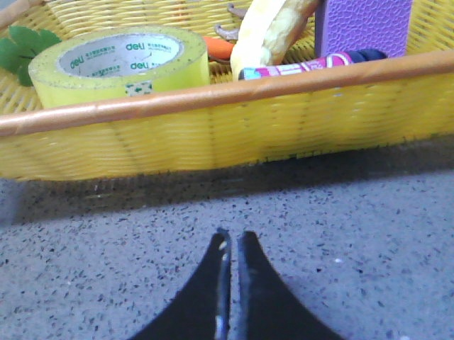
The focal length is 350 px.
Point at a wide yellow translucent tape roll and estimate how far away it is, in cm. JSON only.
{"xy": [121, 65], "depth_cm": 27.0}
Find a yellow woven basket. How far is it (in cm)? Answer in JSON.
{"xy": [213, 135], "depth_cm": 16.8}
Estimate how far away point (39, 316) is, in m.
0.144
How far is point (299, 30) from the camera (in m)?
0.283
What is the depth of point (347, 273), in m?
0.149
